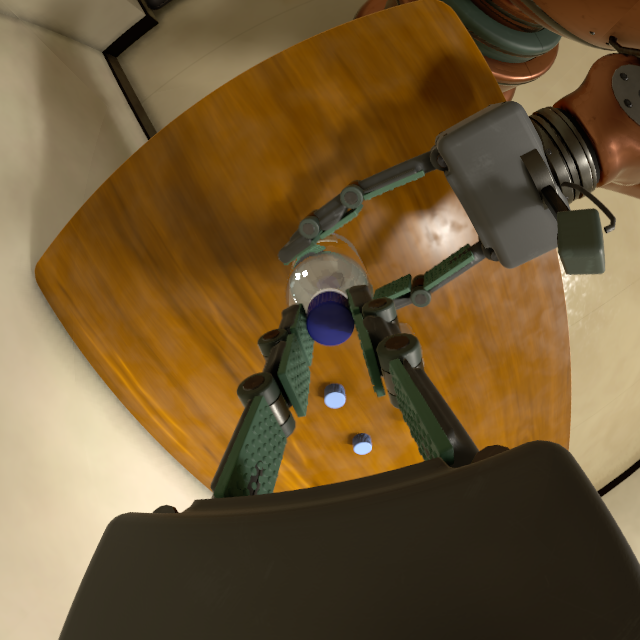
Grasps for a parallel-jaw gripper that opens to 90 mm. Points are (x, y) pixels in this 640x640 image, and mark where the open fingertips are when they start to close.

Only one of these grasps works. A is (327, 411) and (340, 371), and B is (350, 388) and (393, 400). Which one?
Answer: A

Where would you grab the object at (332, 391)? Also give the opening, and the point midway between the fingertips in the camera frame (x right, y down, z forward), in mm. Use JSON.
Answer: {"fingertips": [[315, 393], [354, 391]], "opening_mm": 46, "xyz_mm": [18, 85, 363]}

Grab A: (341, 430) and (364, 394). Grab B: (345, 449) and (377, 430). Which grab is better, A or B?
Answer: B

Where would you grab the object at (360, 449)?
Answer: [[344, 442], [379, 438]]

